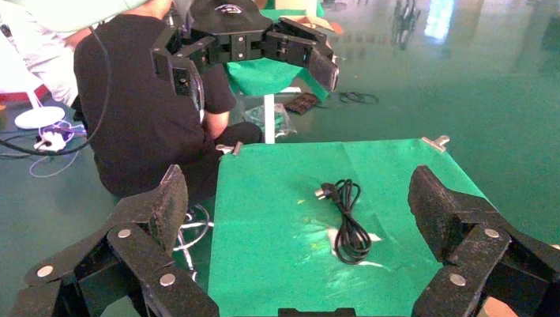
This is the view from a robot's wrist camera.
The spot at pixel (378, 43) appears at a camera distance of 262 cm.
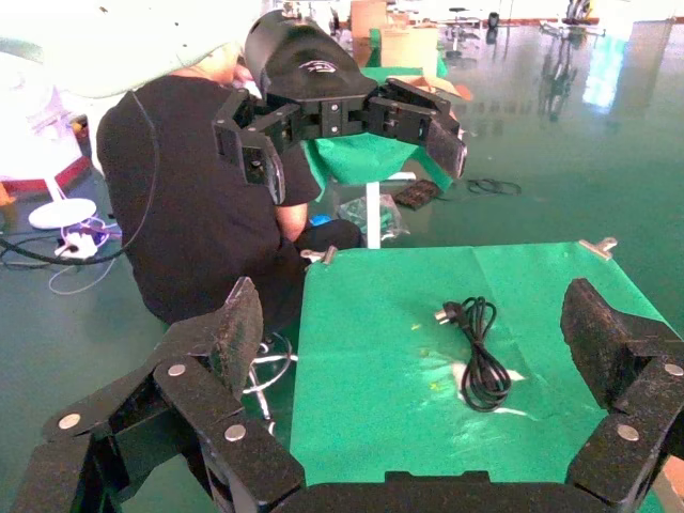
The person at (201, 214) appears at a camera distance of 81 cm.
